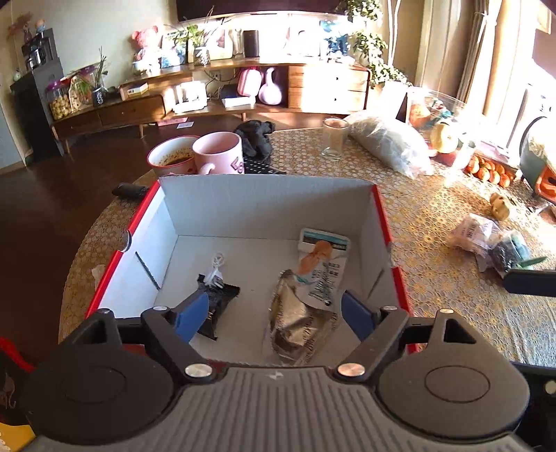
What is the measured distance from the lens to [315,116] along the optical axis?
165.6cm

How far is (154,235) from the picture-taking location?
31.0 centimetres

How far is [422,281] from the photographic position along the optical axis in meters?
0.325

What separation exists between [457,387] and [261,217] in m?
0.320

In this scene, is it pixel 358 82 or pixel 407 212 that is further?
pixel 358 82

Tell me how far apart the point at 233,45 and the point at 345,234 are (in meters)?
1.780

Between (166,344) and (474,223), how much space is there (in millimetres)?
447

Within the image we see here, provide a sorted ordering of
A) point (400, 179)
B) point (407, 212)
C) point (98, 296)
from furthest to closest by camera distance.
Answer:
1. point (400, 179)
2. point (407, 212)
3. point (98, 296)

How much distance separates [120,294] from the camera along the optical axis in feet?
0.760

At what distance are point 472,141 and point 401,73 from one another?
1.226m

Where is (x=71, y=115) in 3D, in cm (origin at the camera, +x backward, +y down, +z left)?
(-147.0, -94.5, 166.2)

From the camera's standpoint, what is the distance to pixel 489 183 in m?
0.504

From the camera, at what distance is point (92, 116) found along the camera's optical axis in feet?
4.946

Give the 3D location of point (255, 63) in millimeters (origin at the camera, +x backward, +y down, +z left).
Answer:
(-1392, -1058, 125)

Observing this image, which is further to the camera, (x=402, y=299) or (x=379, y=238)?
(x=379, y=238)

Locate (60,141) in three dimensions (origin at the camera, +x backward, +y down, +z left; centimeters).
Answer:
(-160.8, -80.0, 190.5)

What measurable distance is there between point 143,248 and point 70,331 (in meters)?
0.188

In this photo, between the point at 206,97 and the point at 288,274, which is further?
the point at 206,97

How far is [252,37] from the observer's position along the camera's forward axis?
140.2 centimetres

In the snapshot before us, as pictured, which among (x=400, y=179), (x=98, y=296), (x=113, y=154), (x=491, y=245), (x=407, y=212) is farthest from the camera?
(x=113, y=154)

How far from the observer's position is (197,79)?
5.354 feet

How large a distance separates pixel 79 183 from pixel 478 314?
81.51 inches

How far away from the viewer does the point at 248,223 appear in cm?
36.1
